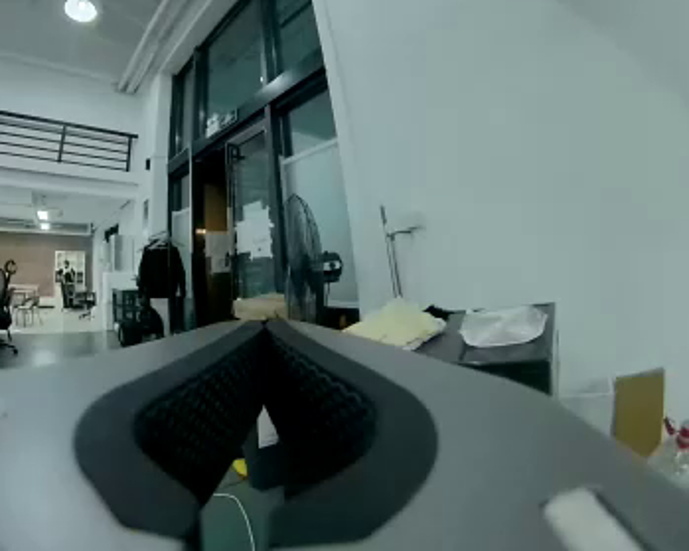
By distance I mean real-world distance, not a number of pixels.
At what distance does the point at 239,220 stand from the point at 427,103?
2.161 metres

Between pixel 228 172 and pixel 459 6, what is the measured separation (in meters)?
2.534

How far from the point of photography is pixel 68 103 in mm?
3122

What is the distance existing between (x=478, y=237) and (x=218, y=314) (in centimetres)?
309.1

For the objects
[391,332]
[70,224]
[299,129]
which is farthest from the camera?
[70,224]

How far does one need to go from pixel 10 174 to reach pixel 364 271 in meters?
5.253

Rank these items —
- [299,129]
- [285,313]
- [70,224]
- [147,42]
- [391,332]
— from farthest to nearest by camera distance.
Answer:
[70,224], [147,42], [299,129], [285,313], [391,332]

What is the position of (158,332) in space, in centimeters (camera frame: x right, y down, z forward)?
(-244.2, 92.1, 369.8)

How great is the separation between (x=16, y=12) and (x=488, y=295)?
271.12 inches

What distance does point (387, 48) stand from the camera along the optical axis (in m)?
1.375

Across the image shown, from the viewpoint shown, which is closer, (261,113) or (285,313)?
(285,313)

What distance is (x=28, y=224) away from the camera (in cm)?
427.0

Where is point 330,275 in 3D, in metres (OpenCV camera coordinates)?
(-0.069, 0.002, 1.586)

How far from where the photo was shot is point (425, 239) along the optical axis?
4.857ft

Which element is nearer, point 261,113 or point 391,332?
point 391,332

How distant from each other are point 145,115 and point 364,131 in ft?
15.386

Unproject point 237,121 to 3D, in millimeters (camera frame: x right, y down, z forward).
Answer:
(-1049, -1531, 2597)

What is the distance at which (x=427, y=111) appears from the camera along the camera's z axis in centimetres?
134.6

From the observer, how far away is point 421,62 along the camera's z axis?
4.249 feet

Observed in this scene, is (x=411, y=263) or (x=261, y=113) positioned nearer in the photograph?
(x=411, y=263)

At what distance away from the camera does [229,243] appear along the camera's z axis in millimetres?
2900

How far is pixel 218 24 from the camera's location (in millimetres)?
2878

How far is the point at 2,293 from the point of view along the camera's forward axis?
7.409ft
